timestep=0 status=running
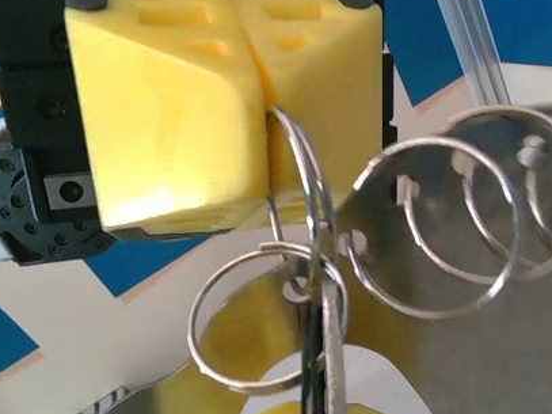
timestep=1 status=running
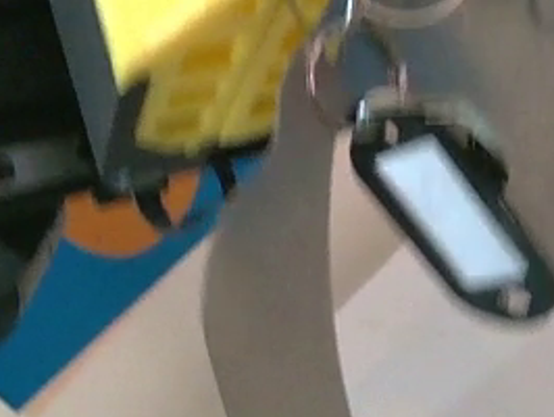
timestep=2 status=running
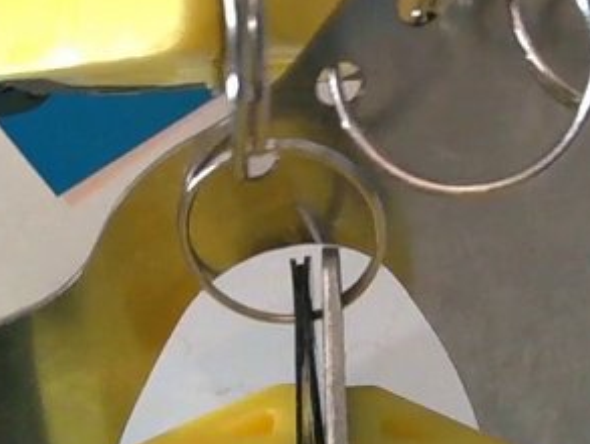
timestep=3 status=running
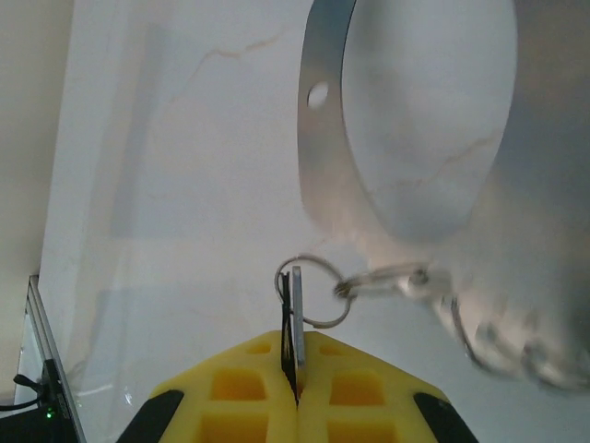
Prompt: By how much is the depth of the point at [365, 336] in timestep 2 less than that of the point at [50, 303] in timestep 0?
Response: 132mm.

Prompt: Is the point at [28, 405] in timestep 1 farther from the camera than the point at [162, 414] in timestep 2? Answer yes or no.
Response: Yes.

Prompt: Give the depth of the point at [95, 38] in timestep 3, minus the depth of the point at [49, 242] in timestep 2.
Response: -364mm.

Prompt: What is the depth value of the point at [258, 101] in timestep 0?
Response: 66mm.

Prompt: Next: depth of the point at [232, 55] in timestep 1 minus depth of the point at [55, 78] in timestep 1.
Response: -43mm.

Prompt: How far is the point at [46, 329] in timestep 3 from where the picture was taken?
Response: 546mm.

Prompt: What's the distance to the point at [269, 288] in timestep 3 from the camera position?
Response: 184mm.

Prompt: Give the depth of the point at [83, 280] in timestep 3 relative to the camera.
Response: 418mm.

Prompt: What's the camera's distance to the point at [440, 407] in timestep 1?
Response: 617mm.

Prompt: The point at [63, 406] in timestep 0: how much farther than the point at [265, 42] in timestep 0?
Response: 718mm.

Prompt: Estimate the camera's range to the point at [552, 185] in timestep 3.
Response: 100mm.

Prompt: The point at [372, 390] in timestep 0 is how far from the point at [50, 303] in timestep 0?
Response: 455mm.

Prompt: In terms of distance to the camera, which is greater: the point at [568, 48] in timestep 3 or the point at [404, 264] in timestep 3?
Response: The point at [404, 264] in timestep 3.

